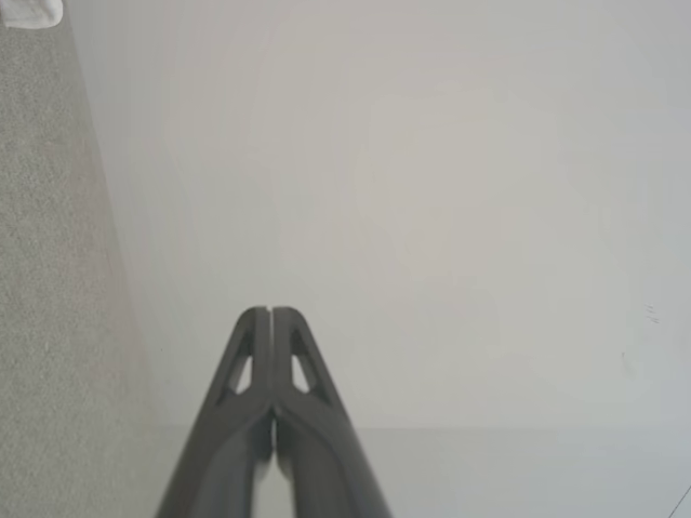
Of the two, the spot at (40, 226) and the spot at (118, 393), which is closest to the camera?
The spot at (40, 226).
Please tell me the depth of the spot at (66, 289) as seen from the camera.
276 mm.
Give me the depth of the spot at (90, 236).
315 mm.
